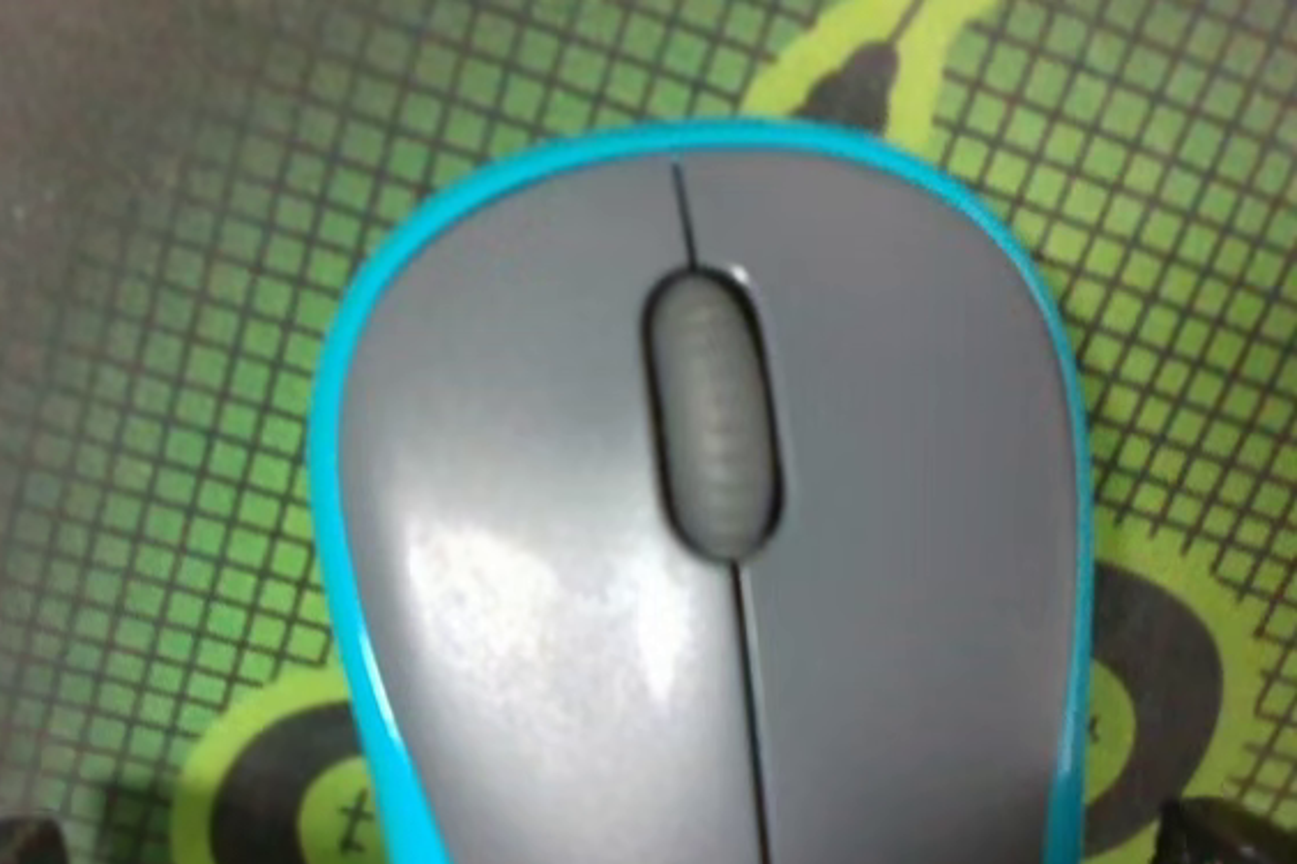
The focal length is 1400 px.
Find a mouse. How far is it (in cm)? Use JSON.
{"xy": [710, 669], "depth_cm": 9.6}
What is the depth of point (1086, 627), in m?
0.10
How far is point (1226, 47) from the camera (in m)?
0.12
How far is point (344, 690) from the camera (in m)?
0.13
